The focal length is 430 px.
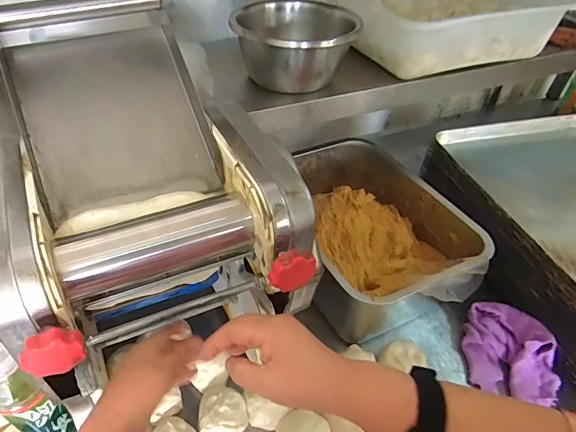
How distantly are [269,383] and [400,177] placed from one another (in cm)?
55.1

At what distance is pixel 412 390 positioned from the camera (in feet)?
1.122

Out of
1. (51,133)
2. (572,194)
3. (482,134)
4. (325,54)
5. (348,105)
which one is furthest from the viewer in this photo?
(348,105)

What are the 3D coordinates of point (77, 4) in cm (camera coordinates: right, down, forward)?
(-23.7, -23.6, 46.7)

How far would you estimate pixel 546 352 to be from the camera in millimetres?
677

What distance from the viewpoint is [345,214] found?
73.4 centimetres

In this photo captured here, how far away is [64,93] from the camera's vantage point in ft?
1.498

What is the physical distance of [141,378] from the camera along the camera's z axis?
0.366 meters

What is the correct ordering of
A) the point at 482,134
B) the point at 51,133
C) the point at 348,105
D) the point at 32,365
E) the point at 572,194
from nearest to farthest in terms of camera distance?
the point at 32,365, the point at 51,133, the point at 572,194, the point at 482,134, the point at 348,105

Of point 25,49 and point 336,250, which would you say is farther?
point 336,250

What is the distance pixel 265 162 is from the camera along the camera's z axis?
16.42 inches

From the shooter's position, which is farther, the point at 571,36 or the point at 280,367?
the point at 571,36

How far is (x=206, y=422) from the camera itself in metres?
0.540

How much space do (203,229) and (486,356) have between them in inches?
20.40

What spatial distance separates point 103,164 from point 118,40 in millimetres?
166

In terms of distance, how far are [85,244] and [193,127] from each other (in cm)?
19.2

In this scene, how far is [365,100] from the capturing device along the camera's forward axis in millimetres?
1161

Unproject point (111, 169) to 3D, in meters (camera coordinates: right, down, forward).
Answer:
(-0.188, -0.049, 0.438)

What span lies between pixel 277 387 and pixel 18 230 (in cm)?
24.2

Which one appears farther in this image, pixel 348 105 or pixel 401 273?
pixel 348 105

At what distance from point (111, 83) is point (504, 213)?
2.101 ft

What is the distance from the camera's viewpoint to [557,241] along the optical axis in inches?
29.31

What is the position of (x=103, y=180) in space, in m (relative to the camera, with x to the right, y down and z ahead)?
(-0.195, -0.037, 0.431)
